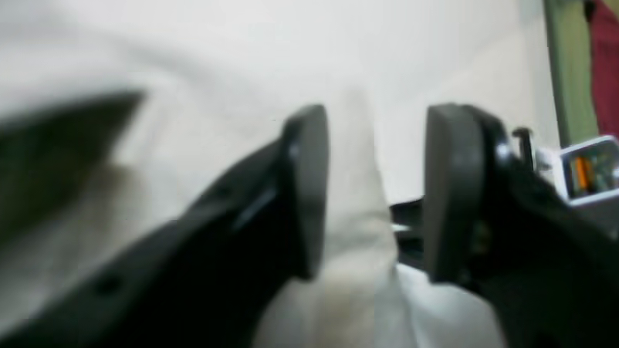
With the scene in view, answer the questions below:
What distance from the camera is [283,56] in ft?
0.812

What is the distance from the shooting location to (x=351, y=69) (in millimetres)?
279

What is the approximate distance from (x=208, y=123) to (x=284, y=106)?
45 mm

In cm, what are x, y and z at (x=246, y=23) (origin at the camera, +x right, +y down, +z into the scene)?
(-3.3, -8.2, 23.5)

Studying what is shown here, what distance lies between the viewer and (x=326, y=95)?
0.866 ft

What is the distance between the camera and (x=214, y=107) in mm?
223

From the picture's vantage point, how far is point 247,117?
0.232 m

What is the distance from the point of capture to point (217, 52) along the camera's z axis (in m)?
0.224

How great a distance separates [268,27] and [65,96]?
10.8cm

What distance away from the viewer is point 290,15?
25.4 cm

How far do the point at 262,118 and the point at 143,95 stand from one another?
0.192ft

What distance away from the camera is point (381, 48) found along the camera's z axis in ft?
0.983

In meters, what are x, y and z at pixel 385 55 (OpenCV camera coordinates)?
(0.056, -0.087, 0.301)

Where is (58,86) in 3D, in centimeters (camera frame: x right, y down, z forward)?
(-9.7, -3.5, 18.2)

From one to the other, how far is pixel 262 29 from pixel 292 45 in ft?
0.066

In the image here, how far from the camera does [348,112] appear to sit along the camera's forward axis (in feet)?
0.894
